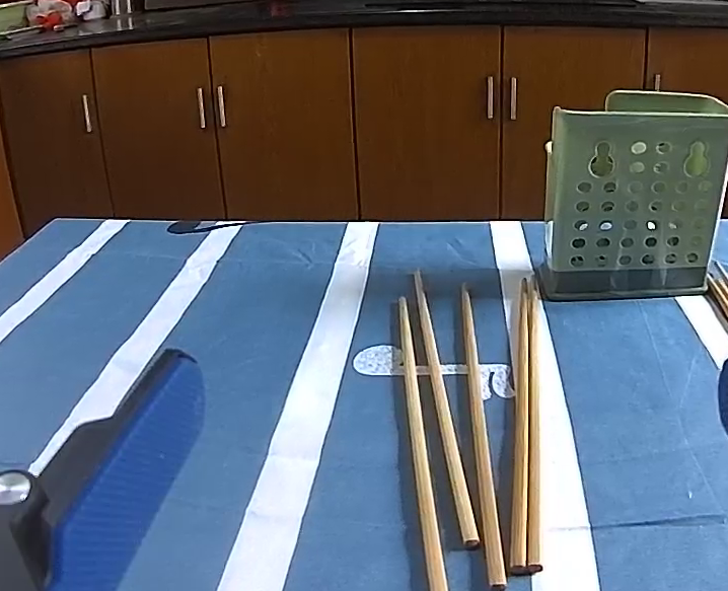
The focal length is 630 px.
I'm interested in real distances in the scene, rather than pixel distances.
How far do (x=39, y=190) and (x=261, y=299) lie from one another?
166.2cm

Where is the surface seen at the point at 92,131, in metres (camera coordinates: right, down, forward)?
(-0.809, -0.441, 1.662)

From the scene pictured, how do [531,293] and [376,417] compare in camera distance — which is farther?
[531,293]

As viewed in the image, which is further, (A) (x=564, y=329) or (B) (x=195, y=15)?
(B) (x=195, y=15)

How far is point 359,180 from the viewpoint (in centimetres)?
163.9

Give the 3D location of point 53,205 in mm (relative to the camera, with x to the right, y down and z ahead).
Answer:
(-1003, -243, 1807)

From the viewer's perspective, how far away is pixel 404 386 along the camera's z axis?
1.218 feet

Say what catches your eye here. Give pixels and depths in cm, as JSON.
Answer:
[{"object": "desk", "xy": [61, 333], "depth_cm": 43.6}, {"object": "green perforated holder", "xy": [633, 197], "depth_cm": 39.7}]

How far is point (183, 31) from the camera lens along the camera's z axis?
149.5 cm

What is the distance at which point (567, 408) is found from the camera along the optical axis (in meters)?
0.34

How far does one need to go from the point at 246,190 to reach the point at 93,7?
39.97 inches

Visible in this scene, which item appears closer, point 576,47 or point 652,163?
point 652,163

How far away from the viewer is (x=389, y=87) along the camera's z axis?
1.50 m

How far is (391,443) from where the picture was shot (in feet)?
1.08

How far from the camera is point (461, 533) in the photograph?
0.883ft

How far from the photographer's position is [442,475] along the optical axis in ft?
1.00

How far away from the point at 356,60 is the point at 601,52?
62.6 cm

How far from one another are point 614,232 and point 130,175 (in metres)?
1.59
